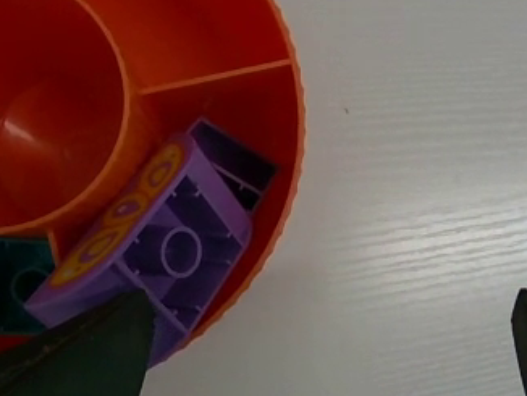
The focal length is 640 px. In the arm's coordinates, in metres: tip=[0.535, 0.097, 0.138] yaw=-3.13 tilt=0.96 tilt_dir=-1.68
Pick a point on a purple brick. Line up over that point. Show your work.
Purple brick: pixel (170, 243)
Where the gripper would land: (294, 296)
Offset right in the image ≈ -0.038 m
Offset up in the image ≈ 0.015 m
Image right, in the arm's axes = (cos(yaw), sin(yaw)) = (cos(-3.13), sin(-3.13)) = (-1.000, -0.012)
Image up, in the arm's axes = (-sin(yaw), cos(yaw)) = (0.012, -1.000)
Move = offset right × image right + offset up × image up = -0.038 × (-1.000, -0.012) + 0.015 × (0.012, -1.000) = (0.038, -0.015) m
Target = tip + move = (0.535, 0.097) + (0.038, -0.015) = (0.573, 0.082) m
Length of the move = √(0.038² + (-0.015)²) = 0.041 m
Already lined up (within 0.02 m)? 0.041 ≥ 0.02, so no
